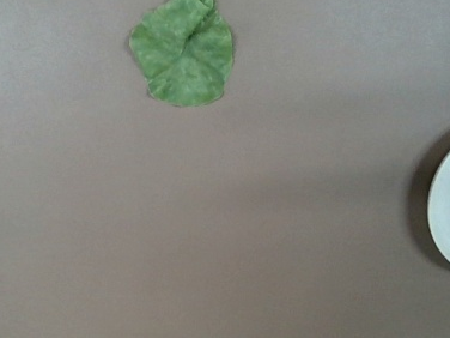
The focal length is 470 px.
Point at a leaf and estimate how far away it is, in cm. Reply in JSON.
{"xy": [180, 44], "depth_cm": 49.0}
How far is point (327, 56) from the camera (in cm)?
50.2
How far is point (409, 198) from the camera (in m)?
0.54
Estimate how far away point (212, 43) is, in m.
0.49
